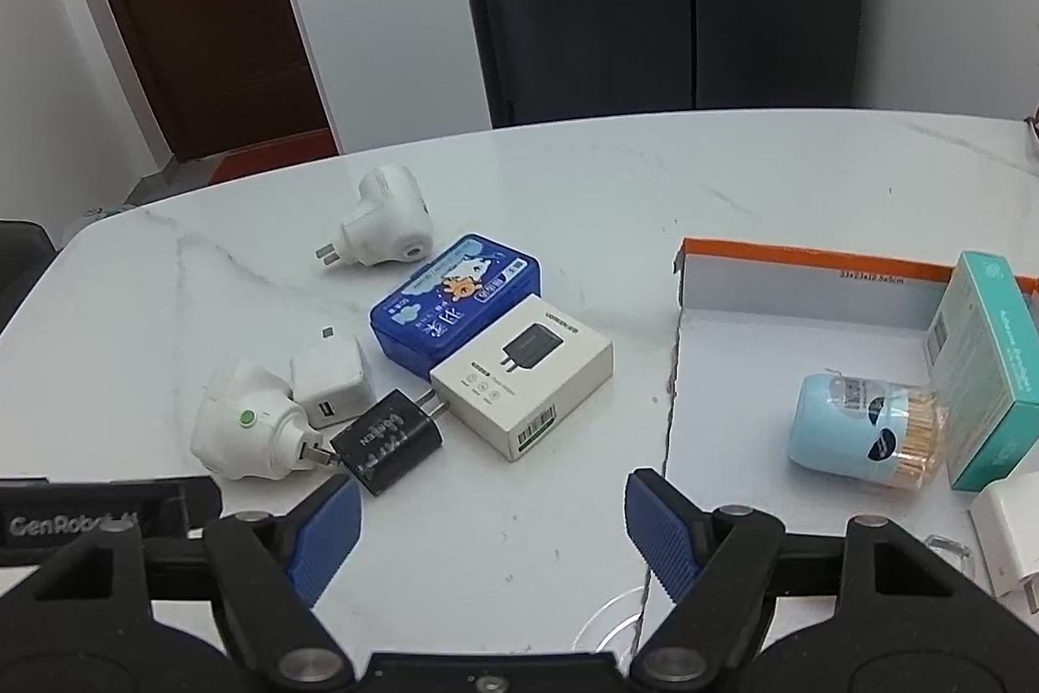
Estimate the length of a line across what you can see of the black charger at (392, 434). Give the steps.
Physical span ≈ 3.6 cm
Edge pixels: (372, 408), (416, 464)
Apparent span = √((416 - 372)² + (464 - 408)²) = 71 px
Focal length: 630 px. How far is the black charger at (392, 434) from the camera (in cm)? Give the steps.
Distance = focal length × physical span / apparent span = 630 × 3.6 / 71 = 31.9 cm
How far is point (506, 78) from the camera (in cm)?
125.5
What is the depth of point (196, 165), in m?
2.29
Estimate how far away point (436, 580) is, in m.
0.26
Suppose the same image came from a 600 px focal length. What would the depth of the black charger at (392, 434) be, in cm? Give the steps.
Distance = focal length × physical span / apparent span = 600 × 3.6 / 71 = 30.4 cm
